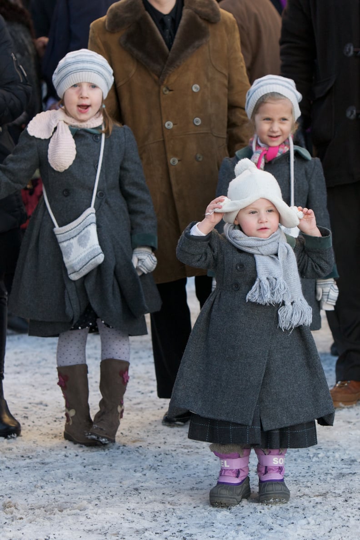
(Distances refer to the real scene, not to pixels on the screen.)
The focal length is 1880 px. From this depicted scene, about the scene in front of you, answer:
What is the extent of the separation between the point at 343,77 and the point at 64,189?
5.68 ft

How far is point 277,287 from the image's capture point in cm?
601

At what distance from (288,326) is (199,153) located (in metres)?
2.30

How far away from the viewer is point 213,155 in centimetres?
830

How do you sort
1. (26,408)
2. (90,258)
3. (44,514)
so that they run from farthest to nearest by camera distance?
1. (26,408)
2. (90,258)
3. (44,514)

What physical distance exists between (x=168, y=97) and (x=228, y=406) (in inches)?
98.4

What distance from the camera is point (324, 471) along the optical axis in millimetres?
6836

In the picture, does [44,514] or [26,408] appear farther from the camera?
[26,408]

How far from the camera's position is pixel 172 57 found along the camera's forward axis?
8.19 m

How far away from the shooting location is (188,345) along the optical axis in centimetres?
623

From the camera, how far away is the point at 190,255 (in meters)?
6.13

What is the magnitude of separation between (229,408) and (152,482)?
802 mm

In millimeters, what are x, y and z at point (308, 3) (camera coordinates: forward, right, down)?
(8961, 613, -1267)

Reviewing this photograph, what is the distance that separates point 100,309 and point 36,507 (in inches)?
57.4

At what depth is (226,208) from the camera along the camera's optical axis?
6.12 meters

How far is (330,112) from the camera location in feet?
28.6

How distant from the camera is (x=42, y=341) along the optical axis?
12203 millimetres

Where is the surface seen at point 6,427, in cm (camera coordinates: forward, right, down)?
(780, -72, 65)

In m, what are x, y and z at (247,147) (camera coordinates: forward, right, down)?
(7.71, 0.28, -0.50)

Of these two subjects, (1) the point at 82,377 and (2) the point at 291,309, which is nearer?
(2) the point at 291,309

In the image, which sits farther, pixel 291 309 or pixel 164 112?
pixel 164 112

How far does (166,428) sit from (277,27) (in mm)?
3486

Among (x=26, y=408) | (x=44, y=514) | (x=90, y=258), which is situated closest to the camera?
(x=44, y=514)
